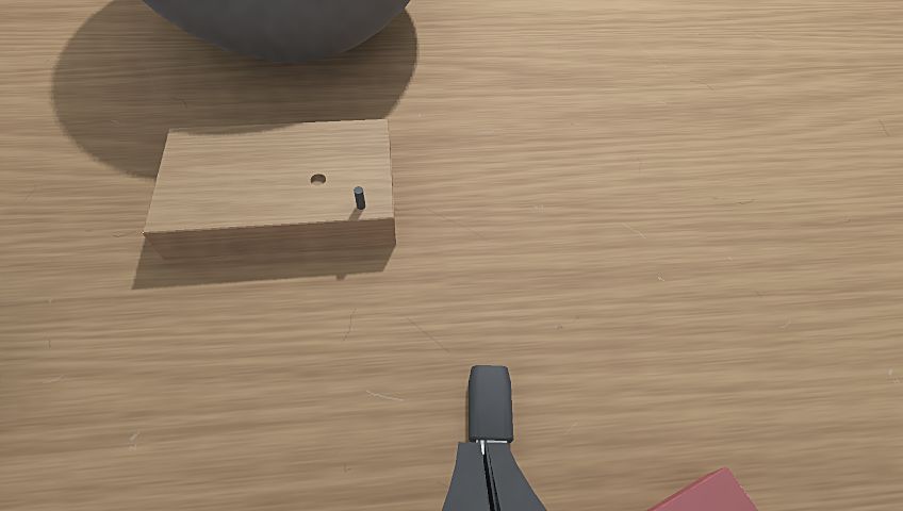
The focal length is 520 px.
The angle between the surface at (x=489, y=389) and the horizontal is 0 degrees.
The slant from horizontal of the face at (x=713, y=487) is 0 degrees.
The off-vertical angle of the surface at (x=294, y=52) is 39 degrees.
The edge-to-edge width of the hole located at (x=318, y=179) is 0.7cm.
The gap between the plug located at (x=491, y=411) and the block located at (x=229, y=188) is 7.3cm.
